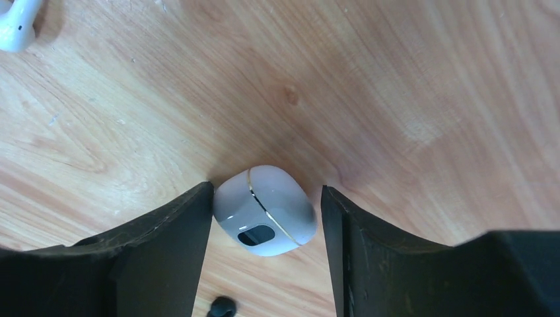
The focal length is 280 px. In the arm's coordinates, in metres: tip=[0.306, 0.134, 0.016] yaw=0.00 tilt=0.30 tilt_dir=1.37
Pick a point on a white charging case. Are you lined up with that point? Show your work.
White charging case: pixel (263, 207)
Spot straight below the gripper: (265, 191)
Offset right in the image ≈ -0.001 m
Offset up in the image ≈ 0.009 m, after correcting for the viewing angle (in raw pixels, the point is below the landing spot)
Image right, in the arm's axes = (cos(yaw), sin(yaw)) = (cos(0.00), sin(0.00)) = (1.000, 0.000)
Image up, in the arm's axes = (-sin(yaw), cos(yaw)) = (0.000, 1.000)
Move = offset right × image right + offset up × image up = -0.001 × (1.000, 0.000) + 0.009 × (0.000, 1.000) = (-0.001, 0.009) m
Goal = tip + move = (0.306, 0.134) + (-0.001, 0.009) = (0.305, 0.143) m
Distance to move = √((-0.001)² + 0.009²) = 0.009 m
Lined up (within 0.02 m)? 0.009 < 0.02, so yes
